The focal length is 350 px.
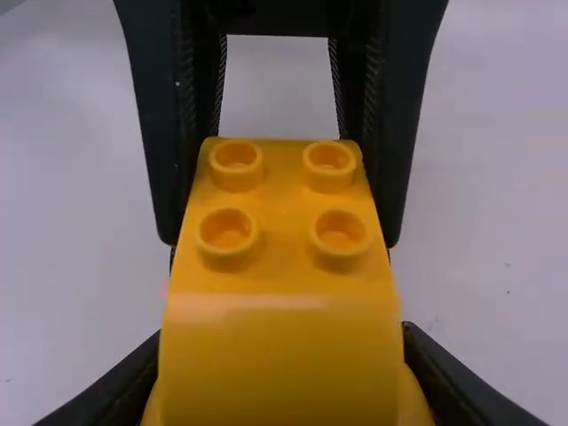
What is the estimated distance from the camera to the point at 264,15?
11.0cm

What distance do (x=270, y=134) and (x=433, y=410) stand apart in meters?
0.143

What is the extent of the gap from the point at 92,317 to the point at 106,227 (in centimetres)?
3.9

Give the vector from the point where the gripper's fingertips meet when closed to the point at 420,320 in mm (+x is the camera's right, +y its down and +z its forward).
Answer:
(43, -1, 18)

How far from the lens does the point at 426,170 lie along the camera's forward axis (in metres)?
0.159

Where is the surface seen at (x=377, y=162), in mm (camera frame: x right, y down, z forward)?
(18, -10, 66)

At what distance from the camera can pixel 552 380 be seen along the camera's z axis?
10.0 cm

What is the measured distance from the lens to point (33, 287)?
12.1 cm

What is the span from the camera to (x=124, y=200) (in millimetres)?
148

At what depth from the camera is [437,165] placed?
6.34 inches

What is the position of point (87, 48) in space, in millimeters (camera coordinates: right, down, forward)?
(-139, -119, 243)

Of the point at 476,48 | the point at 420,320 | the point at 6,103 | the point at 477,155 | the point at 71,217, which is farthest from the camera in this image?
the point at 476,48

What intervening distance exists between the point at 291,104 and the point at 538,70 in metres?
0.161

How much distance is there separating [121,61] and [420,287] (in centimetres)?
22.9

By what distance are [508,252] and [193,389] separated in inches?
4.97

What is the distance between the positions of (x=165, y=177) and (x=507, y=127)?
0.183 m

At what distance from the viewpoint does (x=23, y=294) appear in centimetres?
11.9

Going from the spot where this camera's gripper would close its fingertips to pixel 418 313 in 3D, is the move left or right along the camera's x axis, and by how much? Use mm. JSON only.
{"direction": "right", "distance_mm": 43}

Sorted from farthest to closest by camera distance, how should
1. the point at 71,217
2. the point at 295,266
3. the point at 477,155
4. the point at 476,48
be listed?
the point at 476,48 → the point at 477,155 → the point at 71,217 → the point at 295,266

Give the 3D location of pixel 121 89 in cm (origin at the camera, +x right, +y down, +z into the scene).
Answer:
(-9.8, -7.7, 20.7)

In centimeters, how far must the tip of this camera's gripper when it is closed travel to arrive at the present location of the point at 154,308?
4.9

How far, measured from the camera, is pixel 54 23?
0.887 ft

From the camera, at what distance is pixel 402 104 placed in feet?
0.206

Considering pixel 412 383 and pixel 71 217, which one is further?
pixel 71 217

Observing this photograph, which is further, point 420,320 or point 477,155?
point 477,155

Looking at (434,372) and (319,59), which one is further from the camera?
(319,59)

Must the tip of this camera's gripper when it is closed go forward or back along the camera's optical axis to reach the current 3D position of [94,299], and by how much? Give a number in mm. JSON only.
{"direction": "forward", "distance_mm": 23}
